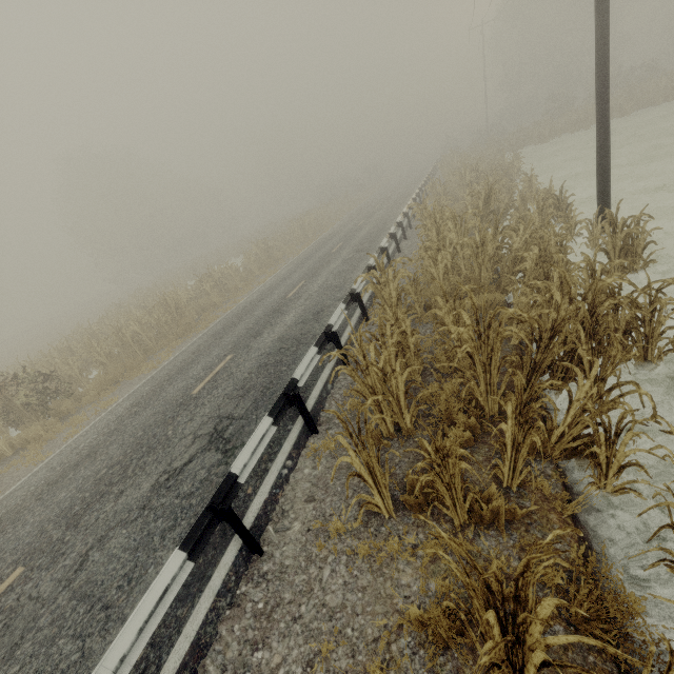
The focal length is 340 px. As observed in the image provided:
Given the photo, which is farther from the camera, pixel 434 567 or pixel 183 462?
pixel 183 462

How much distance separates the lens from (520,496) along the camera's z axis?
12.1ft

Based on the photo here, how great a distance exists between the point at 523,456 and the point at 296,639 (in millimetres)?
2834

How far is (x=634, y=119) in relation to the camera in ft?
78.6

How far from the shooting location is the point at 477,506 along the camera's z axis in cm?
341

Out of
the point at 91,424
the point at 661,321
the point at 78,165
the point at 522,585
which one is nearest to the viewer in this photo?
the point at 522,585

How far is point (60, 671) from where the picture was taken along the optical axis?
3557 millimetres

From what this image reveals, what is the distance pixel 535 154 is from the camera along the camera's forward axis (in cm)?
2762

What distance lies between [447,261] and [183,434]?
22.3 feet

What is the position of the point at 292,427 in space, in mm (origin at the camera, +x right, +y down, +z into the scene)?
(-788, 1584, 5930)

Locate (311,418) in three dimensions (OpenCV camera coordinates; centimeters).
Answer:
(-43, 135, 559)

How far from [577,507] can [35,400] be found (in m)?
15.0

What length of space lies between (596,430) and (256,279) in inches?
766

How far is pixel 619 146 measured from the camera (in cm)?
1970

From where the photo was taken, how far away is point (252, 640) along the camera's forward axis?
335 cm

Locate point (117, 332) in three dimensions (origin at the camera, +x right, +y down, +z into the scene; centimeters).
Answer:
(-985, -21, 1512)

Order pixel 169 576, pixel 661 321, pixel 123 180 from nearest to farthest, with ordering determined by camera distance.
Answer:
pixel 169 576, pixel 661 321, pixel 123 180

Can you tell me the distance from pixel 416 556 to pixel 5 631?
520cm

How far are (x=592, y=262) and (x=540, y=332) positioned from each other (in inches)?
97.7

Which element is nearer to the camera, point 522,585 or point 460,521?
point 522,585

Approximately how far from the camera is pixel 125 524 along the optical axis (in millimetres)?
5129

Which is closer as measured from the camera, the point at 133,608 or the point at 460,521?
the point at 460,521
